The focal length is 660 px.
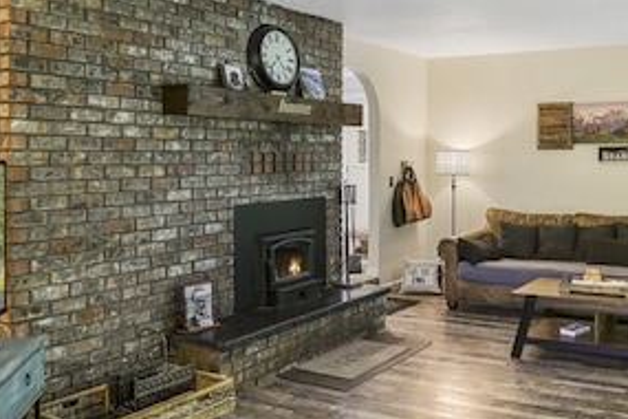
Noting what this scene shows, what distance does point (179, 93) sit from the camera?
3905 millimetres

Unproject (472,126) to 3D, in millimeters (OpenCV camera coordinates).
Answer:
(1717, -892, 6871)

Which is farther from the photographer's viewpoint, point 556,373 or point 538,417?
point 556,373

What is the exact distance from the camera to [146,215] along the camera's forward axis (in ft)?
13.0

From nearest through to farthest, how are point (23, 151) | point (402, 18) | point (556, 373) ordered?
1. point (23, 151)
2. point (556, 373)
3. point (402, 18)

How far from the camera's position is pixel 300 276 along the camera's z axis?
501 centimetres

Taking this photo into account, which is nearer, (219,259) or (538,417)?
(538,417)

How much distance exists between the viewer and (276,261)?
15.7 feet

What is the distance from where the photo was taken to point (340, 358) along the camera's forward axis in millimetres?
4593

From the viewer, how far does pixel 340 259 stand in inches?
217

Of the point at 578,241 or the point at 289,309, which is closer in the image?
the point at 289,309

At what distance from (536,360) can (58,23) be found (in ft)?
11.4

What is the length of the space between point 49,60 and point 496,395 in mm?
2972

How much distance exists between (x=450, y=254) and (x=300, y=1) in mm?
2682

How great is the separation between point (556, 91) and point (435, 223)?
1.94 meters

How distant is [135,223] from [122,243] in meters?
0.13

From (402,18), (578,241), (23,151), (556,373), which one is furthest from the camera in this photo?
(578,241)

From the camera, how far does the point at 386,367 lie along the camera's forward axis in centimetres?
440

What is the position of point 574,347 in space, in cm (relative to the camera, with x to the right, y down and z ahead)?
(173, 92, 423)

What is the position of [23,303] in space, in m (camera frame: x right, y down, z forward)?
(-1.32, 0.42, 3.43)

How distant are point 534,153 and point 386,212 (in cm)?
165

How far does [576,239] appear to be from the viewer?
19.4 ft

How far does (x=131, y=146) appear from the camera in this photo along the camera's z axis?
3851 mm
